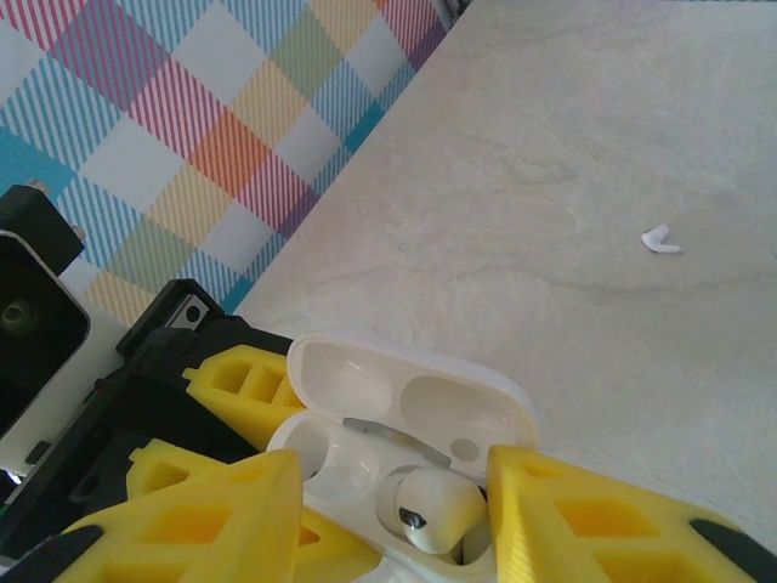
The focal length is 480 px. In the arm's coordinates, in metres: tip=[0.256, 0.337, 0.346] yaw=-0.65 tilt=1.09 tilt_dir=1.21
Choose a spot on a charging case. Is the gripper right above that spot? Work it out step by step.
Charging case: at (395, 407)
Where the gripper would land: (400, 476)
Error right in the picture ~ -0.001 m
Error up in the picture ~ 0.015 m
Picture right, in the arm's axes = (cos(yaw), sin(yaw)) = (cos(-0.65), sin(-0.65)) = (0.796, -0.605)
Picture up, in the arm's axes = (-sin(yaw), cos(yaw)) = (0.605, 0.796)
Move = error right * picture right + error up * picture up = -0.001 * (0.796, -0.605) + 0.015 * (0.605, 0.796) = (0.008, 0.013) m
Goal = tip + move = (0.256, 0.337) + (0.008, 0.013) = (0.264, 0.350) m
Distance to move = sqrt(0.008**2 + 0.013**2) = 0.015 m
Lined up (within 0.02 m)? 0.015 < 0.02, so yes
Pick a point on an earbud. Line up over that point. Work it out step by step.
Earbud: at (438, 504)
Where the gripper would land: (400, 476)
Error right in the picture ~ 0.009 m
Error up in the picture ~ -0.006 m
Picture right, in the arm's axes = (cos(yaw), sin(yaw)) = (cos(-0.65), sin(-0.65)) = (0.796, -0.605)
Picture up, in the arm's axes = (-sin(yaw), cos(yaw)) = (0.605, 0.796)
Move = error right * picture right + error up * picture up = 0.009 * (0.796, -0.605) + (-0.006) * (0.605, 0.796) = (0.004, -0.010) m
Goal = tip + move = (0.256, 0.337) + (0.004, -0.010) = (0.260, 0.327) m
Distance to move = sqrt(0.004**2 + (-0.010)**2) = 0.011 m
Lined up before moving (within 0.02 m)? 0.011 < 0.02, so yes
